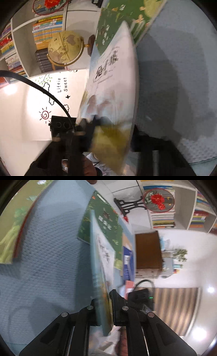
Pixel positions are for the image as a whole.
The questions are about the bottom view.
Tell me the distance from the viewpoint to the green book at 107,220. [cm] 25 cm.
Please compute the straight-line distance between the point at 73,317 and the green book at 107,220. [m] 0.29 m.
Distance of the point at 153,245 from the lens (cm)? 64 cm.
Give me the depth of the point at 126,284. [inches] 15 in.
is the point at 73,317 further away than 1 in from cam Yes.
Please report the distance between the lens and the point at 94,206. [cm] 19 cm.
